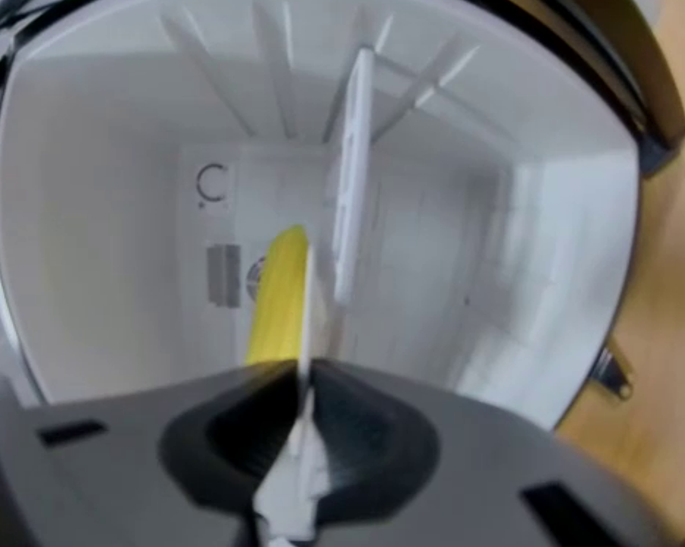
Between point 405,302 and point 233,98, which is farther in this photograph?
point 405,302

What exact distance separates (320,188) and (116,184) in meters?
0.204

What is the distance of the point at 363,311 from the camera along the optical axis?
0.979ft

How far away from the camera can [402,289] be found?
11.71 inches

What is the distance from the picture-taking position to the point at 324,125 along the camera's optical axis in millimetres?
164

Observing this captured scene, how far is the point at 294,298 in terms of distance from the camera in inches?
5.52

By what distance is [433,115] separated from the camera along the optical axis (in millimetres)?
127

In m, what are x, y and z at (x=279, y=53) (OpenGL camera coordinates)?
(-0.025, 0.102, -0.072)

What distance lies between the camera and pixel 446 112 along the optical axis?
120 mm

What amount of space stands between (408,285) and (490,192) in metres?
0.153

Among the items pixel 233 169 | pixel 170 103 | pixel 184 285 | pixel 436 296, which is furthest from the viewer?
pixel 436 296

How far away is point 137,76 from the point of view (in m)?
0.061

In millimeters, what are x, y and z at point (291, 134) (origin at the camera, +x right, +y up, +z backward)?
(-47, 136, -187)

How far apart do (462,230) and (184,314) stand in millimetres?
395

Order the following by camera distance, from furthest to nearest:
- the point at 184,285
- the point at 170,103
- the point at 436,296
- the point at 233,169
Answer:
the point at 436,296 > the point at 184,285 > the point at 233,169 > the point at 170,103

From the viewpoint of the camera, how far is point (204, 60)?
0.066 metres

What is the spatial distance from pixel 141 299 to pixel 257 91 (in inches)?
8.51

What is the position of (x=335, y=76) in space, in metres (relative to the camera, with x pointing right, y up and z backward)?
(0.000, 0.104, -0.093)

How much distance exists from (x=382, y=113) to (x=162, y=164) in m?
0.220

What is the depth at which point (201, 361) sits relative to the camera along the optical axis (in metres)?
0.278

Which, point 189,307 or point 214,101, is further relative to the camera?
point 189,307

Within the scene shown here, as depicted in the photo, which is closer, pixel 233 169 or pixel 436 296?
pixel 233 169

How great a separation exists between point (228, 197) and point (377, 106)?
189 millimetres
